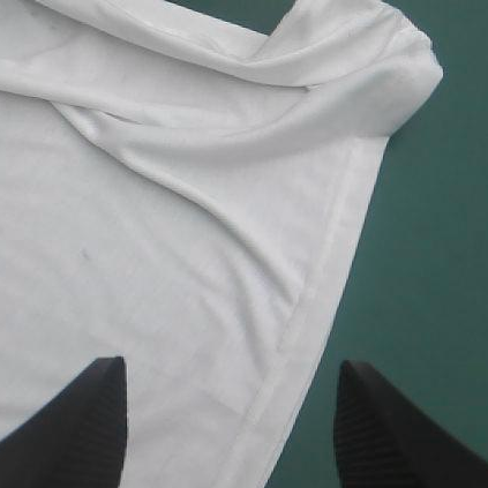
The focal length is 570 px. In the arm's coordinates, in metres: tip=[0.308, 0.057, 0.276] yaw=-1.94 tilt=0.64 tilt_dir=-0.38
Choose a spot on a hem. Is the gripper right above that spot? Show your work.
Hem: at (302, 324)
Spot straight below the gripper: (220, 406)
Gap right in the image ≈ 0.045 m
Gap up in the image ≈ 0.045 m
Image right, in the arm's axes = (cos(yaw), sin(yaw)) = (cos(-1.94), sin(-1.94)) = (-0.361, -0.933)
Image up, in the arm's axes = (-sin(yaw), cos(yaw)) = (0.933, -0.361)
Move = gap right · image right + gap up · image up = 0.045 · (-0.361, -0.933) + 0.045 · (0.933, -0.361) = (0.026, -0.058) m
Target = tip + move = (0.308, 0.057) + (0.026, -0.058) = (0.334, -0.001) m
Distance to move = √(0.026² + (-0.058)²) = 0.064 m
Lined up (within 0.02 m)? 0.064 ≥ 0.02, so no
